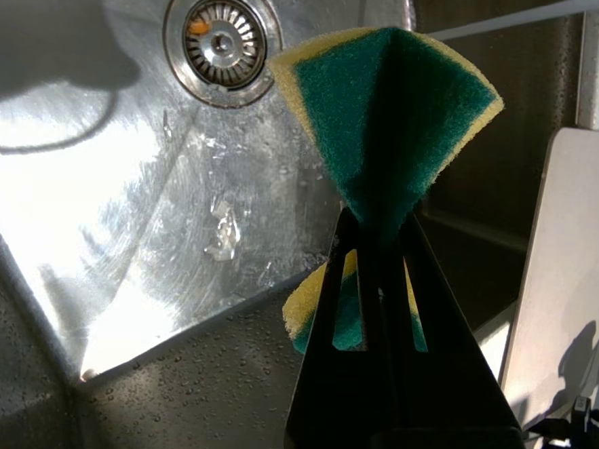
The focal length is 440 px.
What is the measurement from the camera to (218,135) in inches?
17.33

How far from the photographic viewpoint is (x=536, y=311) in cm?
41.9

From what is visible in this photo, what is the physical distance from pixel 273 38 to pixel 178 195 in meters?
0.18

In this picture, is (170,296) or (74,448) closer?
(74,448)

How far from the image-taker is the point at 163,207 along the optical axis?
1.395 ft

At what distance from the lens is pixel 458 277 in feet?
1.58

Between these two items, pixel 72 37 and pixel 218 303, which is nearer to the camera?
pixel 72 37

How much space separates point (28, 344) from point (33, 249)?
76 millimetres

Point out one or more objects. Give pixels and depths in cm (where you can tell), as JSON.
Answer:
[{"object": "wet basin", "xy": [106, 188], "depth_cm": 39.4}, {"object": "drain", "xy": [222, 43], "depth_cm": 42.5}, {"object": "board", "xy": [581, 256], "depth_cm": 44.7}, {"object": "folded sponge", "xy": [388, 113]}]

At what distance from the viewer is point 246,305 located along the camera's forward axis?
1.622ft

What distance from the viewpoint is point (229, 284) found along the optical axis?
0.48 m

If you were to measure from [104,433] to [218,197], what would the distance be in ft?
0.76

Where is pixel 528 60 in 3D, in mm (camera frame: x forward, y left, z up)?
(429, -230, 166)

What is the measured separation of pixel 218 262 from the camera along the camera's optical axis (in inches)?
18.41

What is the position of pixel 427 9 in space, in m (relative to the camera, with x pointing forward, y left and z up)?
(0.495, -0.146, 0.244)

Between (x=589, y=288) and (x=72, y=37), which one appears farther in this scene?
(x=589, y=288)

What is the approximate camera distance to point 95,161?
38.6 cm

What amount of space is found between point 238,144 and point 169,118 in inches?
2.81
